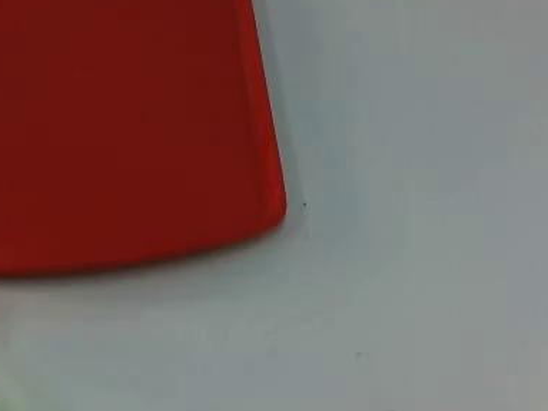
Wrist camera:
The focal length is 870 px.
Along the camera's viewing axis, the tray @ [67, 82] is 61.7 cm out.
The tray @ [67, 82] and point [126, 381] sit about 25.6 cm from each other.
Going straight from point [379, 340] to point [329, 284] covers 4.6 cm.
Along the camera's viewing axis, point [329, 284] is 49.3 cm out.
